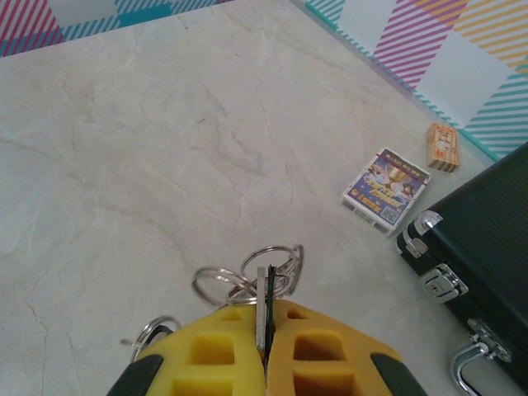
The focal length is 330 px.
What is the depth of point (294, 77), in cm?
43.6
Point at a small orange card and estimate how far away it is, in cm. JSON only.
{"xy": [443, 147], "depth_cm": 36.8}
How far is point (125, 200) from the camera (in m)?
0.32
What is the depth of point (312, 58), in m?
0.46
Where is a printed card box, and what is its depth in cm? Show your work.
Position in the image: (386, 190)
Endpoints: (362, 171), (411, 206)
Size in pixels = sqrt((411 - 362)**2 + (206 - 171)**2) = 60 px
Real size ~ 5.9 cm
Distance from the camera = focal length * real size / size in pixels = 330 * 5.9 / 60 = 32.5 cm
